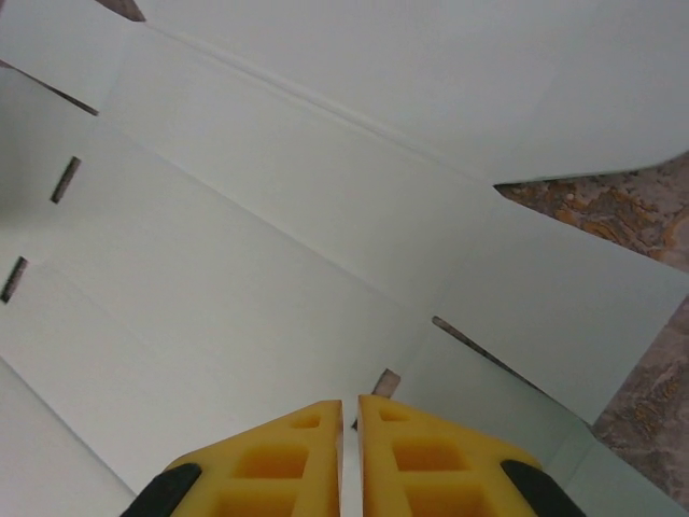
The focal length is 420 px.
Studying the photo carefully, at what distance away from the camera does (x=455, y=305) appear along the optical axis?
0.378 feet

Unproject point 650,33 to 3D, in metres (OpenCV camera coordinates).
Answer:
(0.078, -0.058, 0.107)

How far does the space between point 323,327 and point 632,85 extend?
0.346ft

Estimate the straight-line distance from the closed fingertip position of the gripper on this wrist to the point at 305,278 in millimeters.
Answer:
49

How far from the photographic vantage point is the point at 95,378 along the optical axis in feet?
0.498

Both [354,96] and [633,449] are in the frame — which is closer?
[633,449]

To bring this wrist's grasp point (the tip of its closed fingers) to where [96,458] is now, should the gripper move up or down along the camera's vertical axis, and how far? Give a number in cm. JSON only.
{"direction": "down", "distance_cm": 3.6}

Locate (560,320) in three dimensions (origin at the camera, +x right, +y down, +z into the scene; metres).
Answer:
(0.055, 0.016, 0.107)

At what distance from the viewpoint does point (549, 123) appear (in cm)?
11.2

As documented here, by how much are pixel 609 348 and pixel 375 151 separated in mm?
82

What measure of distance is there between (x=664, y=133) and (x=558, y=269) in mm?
42

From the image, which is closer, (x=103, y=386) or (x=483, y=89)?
(x=483, y=89)

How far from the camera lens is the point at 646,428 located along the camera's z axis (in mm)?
99

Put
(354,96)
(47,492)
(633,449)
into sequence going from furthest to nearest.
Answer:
(47,492) > (354,96) > (633,449)

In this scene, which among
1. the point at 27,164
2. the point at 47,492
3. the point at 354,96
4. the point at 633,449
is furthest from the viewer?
the point at 27,164

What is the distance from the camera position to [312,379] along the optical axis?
0.126 meters

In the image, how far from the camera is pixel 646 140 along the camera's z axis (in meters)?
0.105

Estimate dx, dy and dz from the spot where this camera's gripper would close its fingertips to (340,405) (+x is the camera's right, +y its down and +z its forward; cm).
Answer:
(-0.2, -0.5, -0.8)

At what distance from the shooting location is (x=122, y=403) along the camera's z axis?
0.482 ft

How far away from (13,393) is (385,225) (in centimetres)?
16.1

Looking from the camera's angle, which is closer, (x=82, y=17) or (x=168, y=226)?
(x=168, y=226)

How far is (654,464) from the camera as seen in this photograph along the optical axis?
0.321 ft

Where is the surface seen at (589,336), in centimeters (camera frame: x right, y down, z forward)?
(6.1, 1.9, 10.5)

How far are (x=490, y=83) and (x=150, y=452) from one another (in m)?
0.159

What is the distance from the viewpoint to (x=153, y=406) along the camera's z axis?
0.143 metres

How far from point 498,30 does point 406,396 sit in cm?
10.7

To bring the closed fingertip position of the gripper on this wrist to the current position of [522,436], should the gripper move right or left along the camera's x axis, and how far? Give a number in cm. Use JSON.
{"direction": "right", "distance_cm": 4.4}
